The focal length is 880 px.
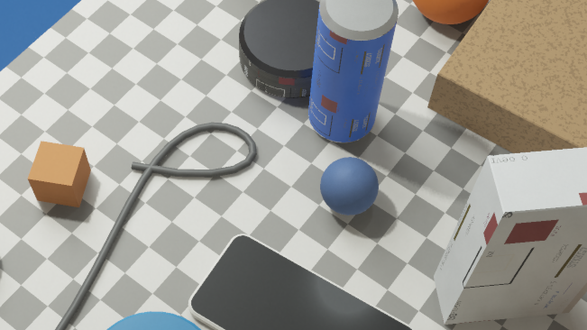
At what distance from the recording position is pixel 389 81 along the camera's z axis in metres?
0.726

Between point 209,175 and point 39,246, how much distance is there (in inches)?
5.37

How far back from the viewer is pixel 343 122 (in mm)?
664

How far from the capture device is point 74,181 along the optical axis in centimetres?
63.1

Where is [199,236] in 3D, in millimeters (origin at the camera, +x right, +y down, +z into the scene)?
(-69, 53, 646)

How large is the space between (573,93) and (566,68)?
0.074ft

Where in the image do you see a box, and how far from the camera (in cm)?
[543,230], 50.1 cm

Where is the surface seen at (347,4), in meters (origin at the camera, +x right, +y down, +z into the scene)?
(0.036, -0.107, 0.591)

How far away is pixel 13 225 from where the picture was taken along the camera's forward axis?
0.644 meters

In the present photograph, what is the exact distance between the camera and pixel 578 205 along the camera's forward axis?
481 millimetres

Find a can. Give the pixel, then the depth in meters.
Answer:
(279, 45), 0.697 meters

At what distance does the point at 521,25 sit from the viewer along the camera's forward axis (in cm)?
70.3

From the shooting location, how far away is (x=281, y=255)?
632mm

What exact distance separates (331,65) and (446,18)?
16.2cm

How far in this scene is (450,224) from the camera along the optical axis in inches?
26.01
